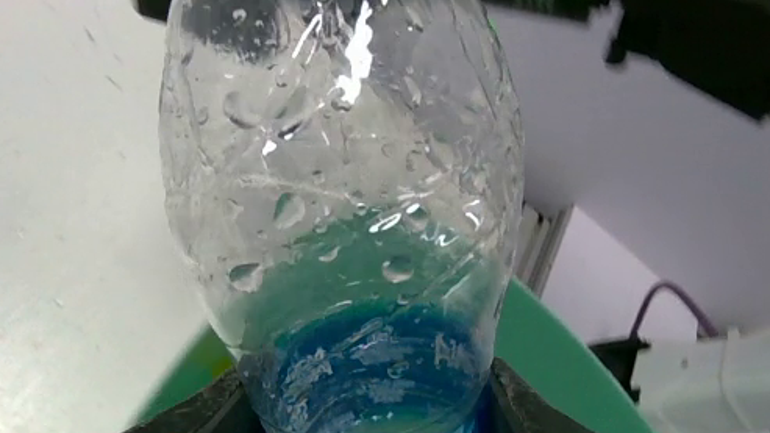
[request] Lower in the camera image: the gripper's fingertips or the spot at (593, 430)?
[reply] the spot at (593, 430)
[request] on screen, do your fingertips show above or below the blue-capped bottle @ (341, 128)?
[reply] below
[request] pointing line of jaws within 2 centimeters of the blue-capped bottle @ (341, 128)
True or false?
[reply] false
